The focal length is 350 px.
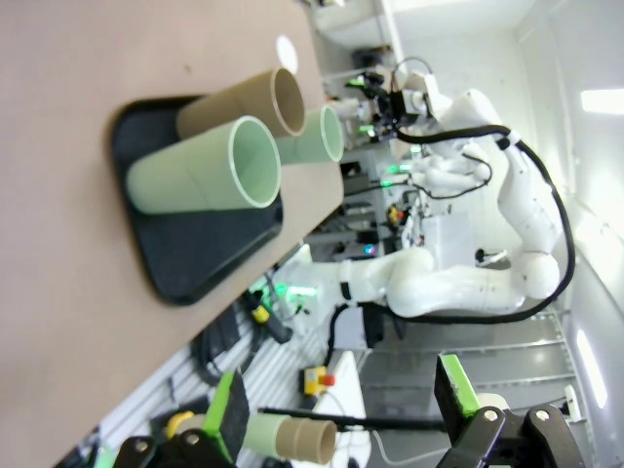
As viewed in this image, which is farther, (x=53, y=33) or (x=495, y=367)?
(x=495, y=367)

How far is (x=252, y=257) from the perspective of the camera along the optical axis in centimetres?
58.5

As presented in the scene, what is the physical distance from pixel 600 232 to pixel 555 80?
2.08 meters

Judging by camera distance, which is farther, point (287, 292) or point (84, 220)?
point (287, 292)

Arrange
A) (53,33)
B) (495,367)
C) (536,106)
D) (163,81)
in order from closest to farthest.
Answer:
1. (53,33)
2. (163,81)
3. (495,367)
4. (536,106)

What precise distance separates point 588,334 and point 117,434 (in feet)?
13.70

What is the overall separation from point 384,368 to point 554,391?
2.02m

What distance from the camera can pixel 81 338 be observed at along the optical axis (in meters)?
0.29

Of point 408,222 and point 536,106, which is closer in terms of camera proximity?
point 408,222

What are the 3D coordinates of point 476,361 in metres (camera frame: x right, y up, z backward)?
(1.874, -1.387, -3.579)

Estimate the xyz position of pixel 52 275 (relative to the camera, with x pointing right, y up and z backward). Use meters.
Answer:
(-0.246, -0.034, -0.272)

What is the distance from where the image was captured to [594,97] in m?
2.50

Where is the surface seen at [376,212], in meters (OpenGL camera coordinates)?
(0.416, 0.175, -2.237)

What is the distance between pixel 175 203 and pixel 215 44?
0.34m

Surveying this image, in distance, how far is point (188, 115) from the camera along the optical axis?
0.42 m

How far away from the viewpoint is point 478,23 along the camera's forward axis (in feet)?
12.48

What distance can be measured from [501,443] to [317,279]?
2.786 feet

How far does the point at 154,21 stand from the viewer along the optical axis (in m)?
0.39

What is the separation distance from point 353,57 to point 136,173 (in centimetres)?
486.6

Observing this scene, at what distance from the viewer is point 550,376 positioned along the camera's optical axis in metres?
2.92

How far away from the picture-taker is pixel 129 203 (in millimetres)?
359

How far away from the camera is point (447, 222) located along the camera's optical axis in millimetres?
2401

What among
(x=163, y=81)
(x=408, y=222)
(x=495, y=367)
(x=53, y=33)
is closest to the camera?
(x=53, y=33)
